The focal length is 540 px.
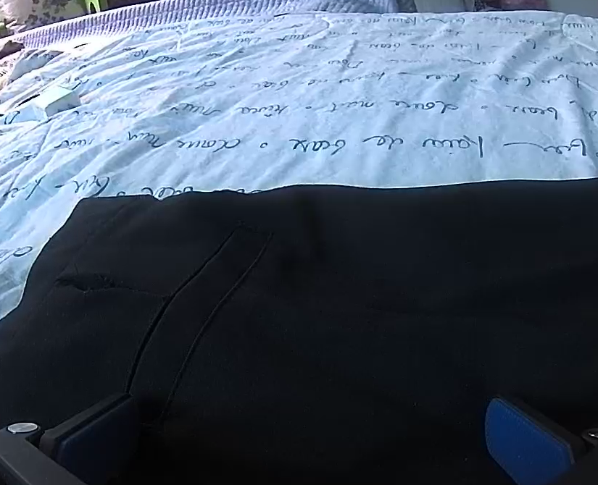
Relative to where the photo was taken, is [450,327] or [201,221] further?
[201,221]

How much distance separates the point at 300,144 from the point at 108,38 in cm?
64.9

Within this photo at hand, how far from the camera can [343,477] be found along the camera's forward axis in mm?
131

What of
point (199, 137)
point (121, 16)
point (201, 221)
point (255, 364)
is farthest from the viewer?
point (121, 16)

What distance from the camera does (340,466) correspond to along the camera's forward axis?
13.3 cm

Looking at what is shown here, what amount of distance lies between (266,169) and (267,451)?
7.43 inches

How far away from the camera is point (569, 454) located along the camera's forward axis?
0.088 meters

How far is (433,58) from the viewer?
0.469m

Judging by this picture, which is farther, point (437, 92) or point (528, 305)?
point (437, 92)

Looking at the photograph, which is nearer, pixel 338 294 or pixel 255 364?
pixel 255 364

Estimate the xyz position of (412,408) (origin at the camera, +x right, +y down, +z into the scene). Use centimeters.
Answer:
(3.1, 4.6, 14.3)

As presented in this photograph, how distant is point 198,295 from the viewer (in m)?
0.180

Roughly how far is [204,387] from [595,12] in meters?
2.619

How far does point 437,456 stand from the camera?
5.21 inches

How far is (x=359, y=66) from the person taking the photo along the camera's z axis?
461mm

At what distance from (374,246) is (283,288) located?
1.50 inches

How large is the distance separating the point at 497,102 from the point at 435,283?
22.8 cm

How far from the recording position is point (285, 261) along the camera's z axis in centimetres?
19.4

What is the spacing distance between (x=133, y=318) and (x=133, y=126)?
250 millimetres

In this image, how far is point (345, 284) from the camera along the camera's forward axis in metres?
0.185

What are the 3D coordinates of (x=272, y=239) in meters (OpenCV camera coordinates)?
(-0.010, -0.001, 0.203)

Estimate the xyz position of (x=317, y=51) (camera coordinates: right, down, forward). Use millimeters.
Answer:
(17, -197, 535)

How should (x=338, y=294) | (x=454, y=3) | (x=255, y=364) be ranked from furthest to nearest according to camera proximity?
(x=454, y=3), (x=338, y=294), (x=255, y=364)
